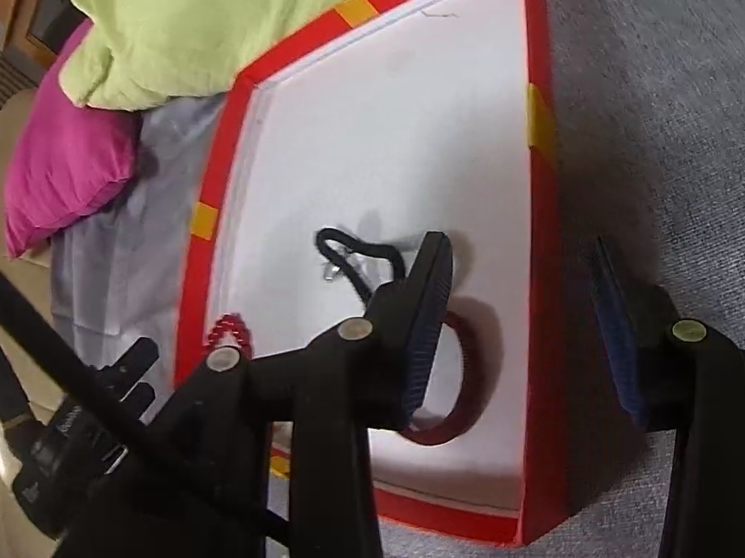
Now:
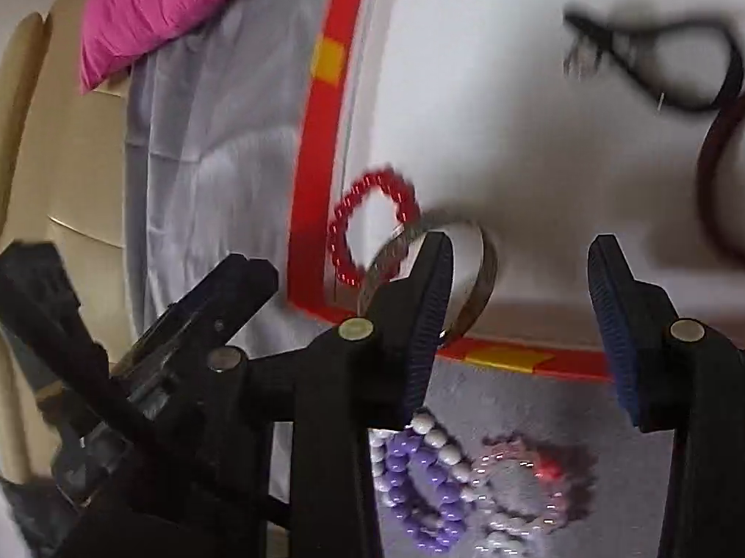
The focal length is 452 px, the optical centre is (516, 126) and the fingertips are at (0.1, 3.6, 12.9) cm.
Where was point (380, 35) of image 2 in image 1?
[238, 213]
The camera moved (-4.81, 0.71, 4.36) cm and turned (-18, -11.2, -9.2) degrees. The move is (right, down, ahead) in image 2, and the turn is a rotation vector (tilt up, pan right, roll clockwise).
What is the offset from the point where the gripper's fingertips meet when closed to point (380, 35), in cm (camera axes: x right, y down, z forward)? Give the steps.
Same point in image 1: (238, 213)
Lens distortion: too large to triangulate
Depth ≈ 25.2 cm
Right of the camera ≈ -7.9 cm
Down from the camera ≈ -5.3 cm
From the fingertips = (right, down, depth) − fingertips = (-7.9, -5.3, 25.2) − (0.1, 3.6, 12.9) = (-8.0, -8.9, 12.3) cm
Between the fingers? no
